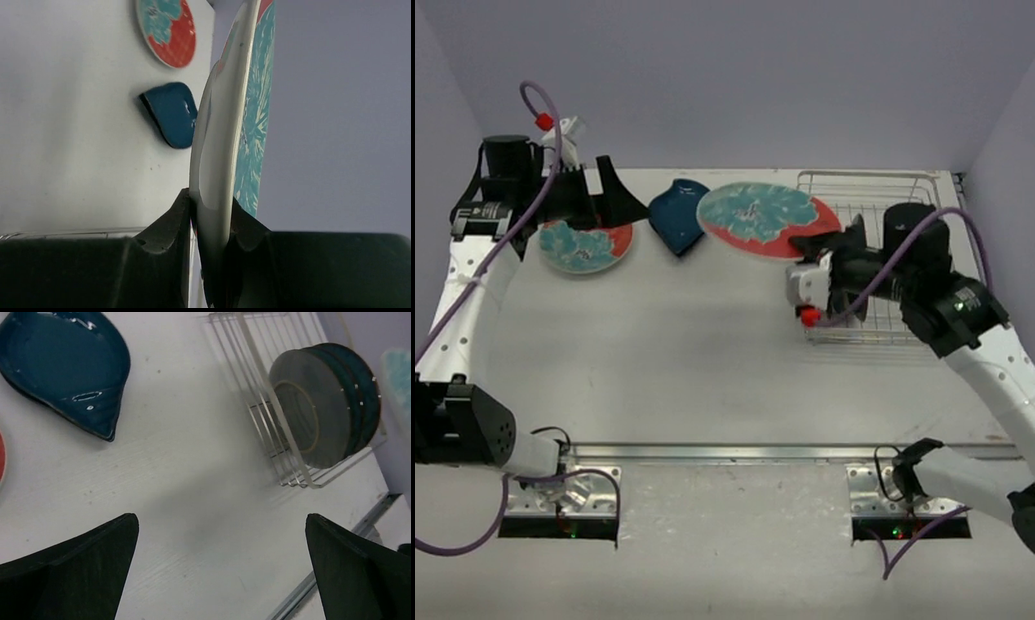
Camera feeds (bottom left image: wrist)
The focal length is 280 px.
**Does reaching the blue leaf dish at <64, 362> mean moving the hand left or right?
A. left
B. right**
A

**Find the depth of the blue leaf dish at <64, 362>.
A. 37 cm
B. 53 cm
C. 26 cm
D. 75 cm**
A

